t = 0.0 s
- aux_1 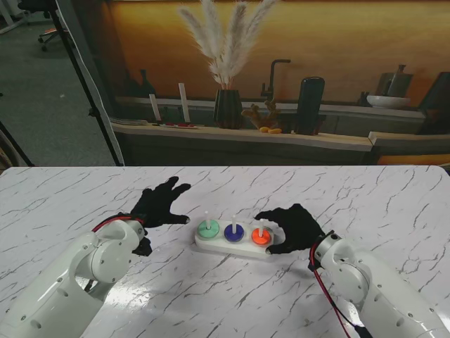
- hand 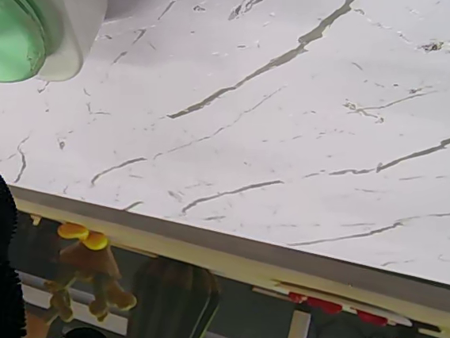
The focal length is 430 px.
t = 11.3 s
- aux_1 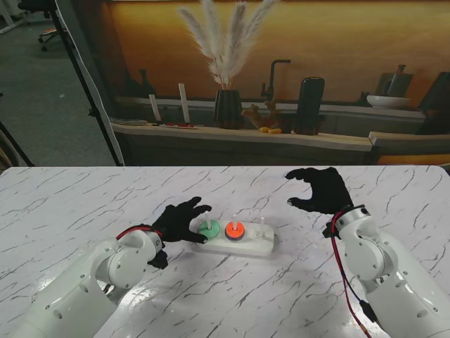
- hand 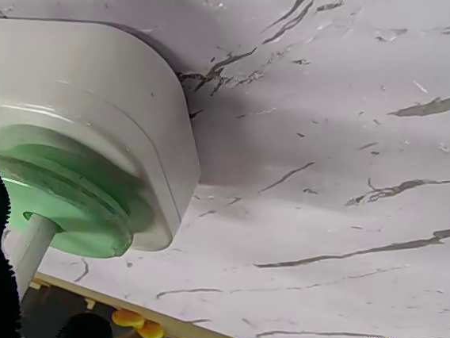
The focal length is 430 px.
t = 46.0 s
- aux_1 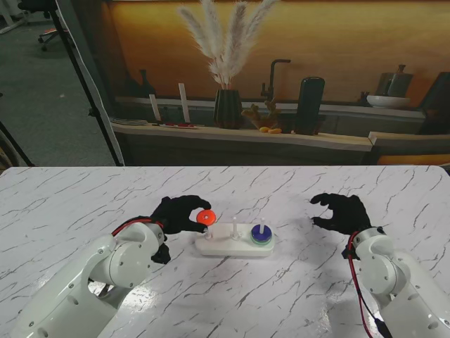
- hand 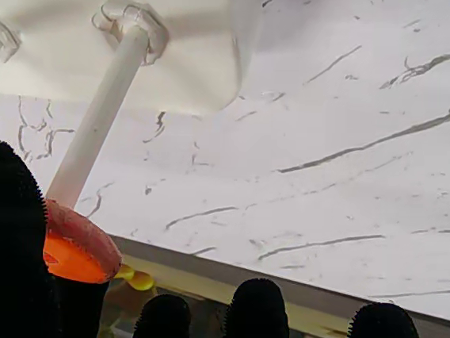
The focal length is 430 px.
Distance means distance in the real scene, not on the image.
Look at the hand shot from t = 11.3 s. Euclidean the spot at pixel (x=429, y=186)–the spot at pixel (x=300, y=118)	0.043 m
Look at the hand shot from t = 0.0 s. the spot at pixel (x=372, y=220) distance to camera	0.305 m
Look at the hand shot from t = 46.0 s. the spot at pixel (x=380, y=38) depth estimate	0.185 m
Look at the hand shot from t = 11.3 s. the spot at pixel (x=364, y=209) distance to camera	0.160 m
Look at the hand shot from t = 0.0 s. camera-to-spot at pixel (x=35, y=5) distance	0.146 m
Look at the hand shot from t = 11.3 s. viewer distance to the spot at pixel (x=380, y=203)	0.155 m
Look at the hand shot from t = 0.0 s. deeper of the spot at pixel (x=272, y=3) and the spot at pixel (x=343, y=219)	the spot at pixel (x=343, y=219)
